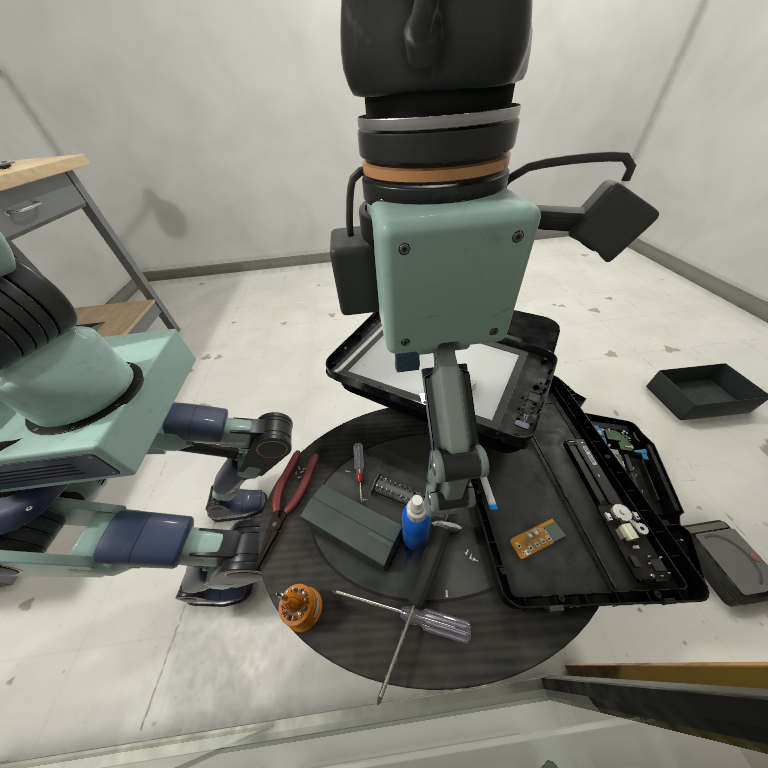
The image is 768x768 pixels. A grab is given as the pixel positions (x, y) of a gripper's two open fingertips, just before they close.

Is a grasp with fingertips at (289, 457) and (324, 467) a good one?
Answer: No

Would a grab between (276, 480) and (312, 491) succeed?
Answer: Yes

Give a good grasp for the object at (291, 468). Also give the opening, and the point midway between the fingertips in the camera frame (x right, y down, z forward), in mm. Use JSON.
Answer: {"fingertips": [[268, 499], [304, 508]], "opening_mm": 75, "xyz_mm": [-183, 225, 542]}

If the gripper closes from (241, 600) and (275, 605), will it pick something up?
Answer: No

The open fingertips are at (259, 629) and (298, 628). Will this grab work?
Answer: No

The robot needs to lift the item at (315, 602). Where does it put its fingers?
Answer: [[273, 620], [298, 579]]

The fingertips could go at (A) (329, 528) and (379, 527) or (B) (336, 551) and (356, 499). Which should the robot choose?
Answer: B

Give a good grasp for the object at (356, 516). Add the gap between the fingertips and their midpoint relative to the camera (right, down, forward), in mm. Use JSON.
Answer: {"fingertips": [[338, 552], [365, 503]], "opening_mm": 87, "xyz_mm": [-55, 246, 498]}

